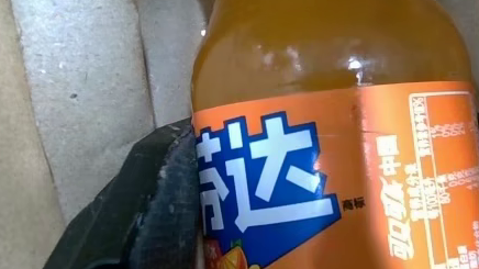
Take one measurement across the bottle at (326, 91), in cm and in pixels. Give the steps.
Real size ≈ 5.4 cm
Endpoints: (193, 102), (472, 80)
Size in pixels = √((472 - 193)² + (102 - 80)²) = 280 px
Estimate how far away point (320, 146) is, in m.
0.070
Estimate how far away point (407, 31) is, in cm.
7.8
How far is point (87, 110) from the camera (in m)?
0.098
